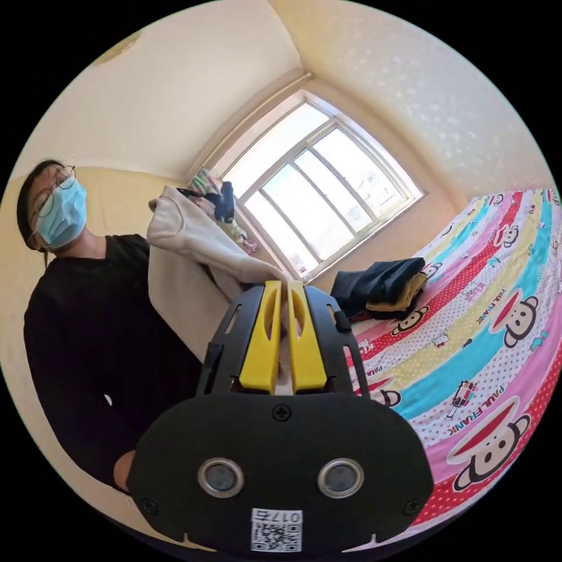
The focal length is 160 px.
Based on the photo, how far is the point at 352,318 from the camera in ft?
3.126

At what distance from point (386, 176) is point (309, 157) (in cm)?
97.8

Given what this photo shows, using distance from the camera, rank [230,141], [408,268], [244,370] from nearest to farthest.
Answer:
[244,370] < [408,268] < [230,141]

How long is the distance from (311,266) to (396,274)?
4.363ft

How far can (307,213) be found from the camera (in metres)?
1.856

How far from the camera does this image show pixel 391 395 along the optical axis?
372mm

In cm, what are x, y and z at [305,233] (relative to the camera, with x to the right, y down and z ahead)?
(33.0, -65.1, 191.8)

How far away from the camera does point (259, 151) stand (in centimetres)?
186.8

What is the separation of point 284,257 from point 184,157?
209.5cm

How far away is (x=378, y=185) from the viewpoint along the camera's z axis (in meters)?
1.511

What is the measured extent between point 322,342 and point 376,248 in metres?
1.757

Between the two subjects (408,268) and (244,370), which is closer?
(244,370)

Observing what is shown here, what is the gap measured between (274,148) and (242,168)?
1.812 feet

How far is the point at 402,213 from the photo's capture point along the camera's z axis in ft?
4.276

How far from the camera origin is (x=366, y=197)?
62.69 inches

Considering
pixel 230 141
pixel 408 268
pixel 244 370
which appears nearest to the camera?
pixel 244 370

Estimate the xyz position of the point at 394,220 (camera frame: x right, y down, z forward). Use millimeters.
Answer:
(1182, -672, 1352)

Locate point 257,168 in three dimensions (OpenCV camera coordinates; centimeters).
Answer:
(-30.3, -166.2, 194.4)

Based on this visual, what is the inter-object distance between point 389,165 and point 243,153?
1.978 metres

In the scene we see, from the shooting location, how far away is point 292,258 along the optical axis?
79.58 inches

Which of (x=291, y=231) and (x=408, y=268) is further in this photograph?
(x=291, y=231)

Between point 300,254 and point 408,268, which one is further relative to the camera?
point 300,254

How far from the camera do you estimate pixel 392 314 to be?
0.696m
